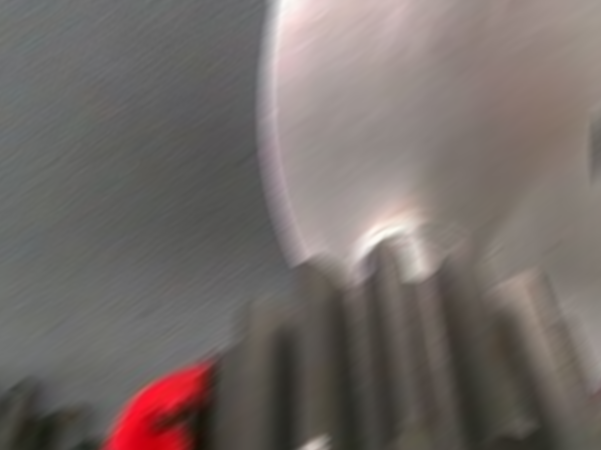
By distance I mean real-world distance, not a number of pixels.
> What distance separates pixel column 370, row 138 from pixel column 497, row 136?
0.7 inches.
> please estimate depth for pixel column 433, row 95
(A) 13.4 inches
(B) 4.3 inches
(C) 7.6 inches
(B) 4.3 inches
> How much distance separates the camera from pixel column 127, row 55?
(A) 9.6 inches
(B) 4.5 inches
(B) 4.5 inches
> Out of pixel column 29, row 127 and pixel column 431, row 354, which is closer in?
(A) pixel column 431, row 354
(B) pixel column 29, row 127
(A) pixel column 431, row 354
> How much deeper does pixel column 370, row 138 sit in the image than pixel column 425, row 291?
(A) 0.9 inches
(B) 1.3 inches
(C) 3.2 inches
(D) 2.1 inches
(A) 0.9 inches
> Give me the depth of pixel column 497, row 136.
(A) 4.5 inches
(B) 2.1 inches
(A) 4.5 inches
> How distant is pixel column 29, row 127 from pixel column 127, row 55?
0.7 inches.
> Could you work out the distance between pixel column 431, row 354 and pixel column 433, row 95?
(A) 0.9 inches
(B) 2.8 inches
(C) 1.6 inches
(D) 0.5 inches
(C) 1.6 inches
